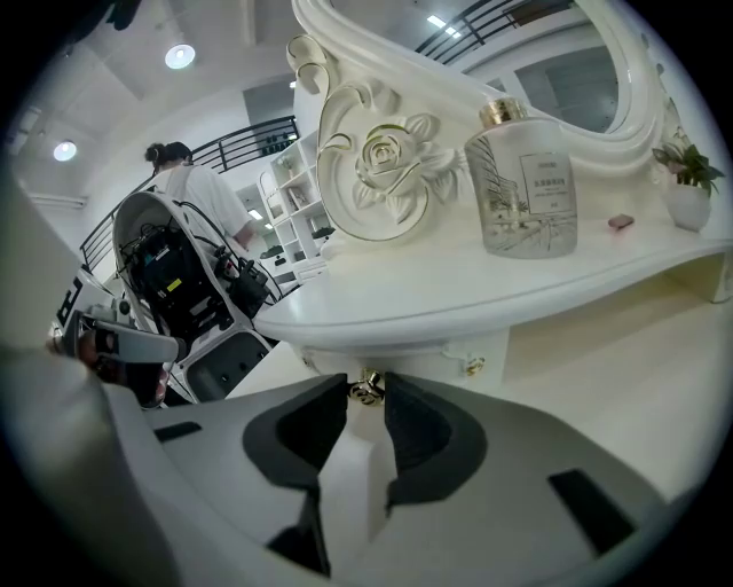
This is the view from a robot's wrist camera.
**Please report the distance between the lens and the gold knob at [368, 388]. No need to be exact. Answer in a sentence.**
Judging by eye, the gold knob at [368, 388] is 0.1 m from the camera.

**In this image, is the spot at [285, 236] over 3 m away from the camera? (Y/N)**
N.

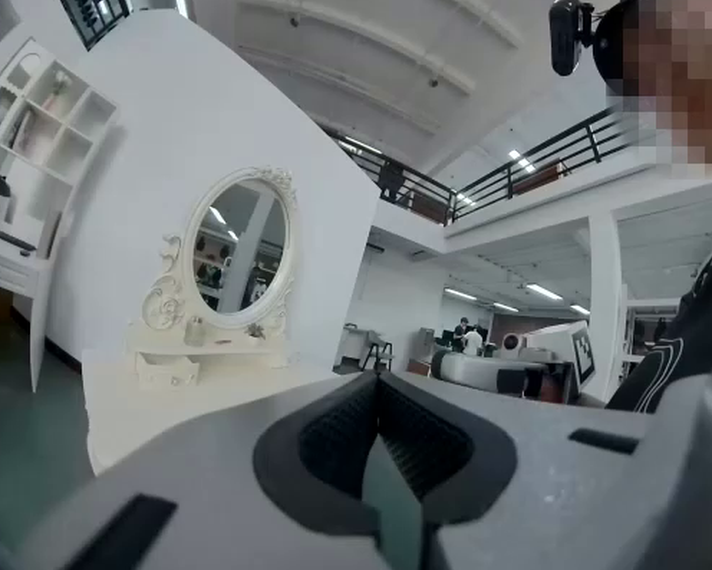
**Please report the distance between the lens and the spot at [383, 75]. No need to be exact. Answer in a sentence.**
Judging by eye, the spot at [383, 75] is 3.5 m from the camera.

**In this image, is the spot at [292, 358] over 0.4 m away from the camera? (Y/N)**
Y.

